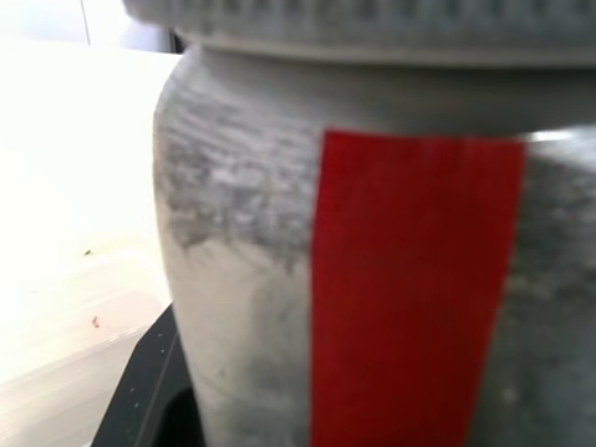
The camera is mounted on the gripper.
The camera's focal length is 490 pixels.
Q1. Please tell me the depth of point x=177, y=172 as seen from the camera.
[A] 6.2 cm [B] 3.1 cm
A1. [A]

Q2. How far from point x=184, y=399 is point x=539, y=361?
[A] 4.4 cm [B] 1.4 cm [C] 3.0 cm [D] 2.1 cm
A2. [A]

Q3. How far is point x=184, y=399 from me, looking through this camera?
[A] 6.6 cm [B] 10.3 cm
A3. [A]

